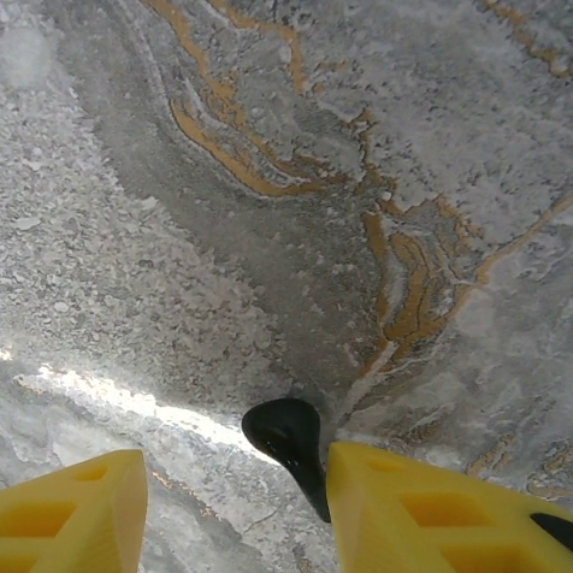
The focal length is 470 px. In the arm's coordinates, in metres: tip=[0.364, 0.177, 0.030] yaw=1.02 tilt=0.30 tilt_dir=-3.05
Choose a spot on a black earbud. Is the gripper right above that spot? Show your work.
Black earbud: pixel (281, 427)
Spot straight below the gripper: (244, 438)
Gap right in the picture: about 0.008 m
Gap up in the picture: about 0.004 m
Picture right, in the arm's axes = (cos(yaw), sin(yaw)) = (cos(1.02), sin(1.02)) = (0.523, 0.852)
Picture up, in the arm's axes = (-sin(yaw), cos(yaw)) = (-0.852, 0.523)
Move = gap right * picture right + gap up * picture up = 0.008 * (0.523, 0.852) + 0.004 * (-0.852, 0.523) = (0.001, 0.009) m
Target = tip + move = (0.364, 0.177) + (0.001, 0.009) = (0.365, 0.186) m
Distance to move = sqrt(0.001^2 + 0.009^2) = 0.009 m
Lined up (within 0.02 m)? 0.009 < 0.02, so yes
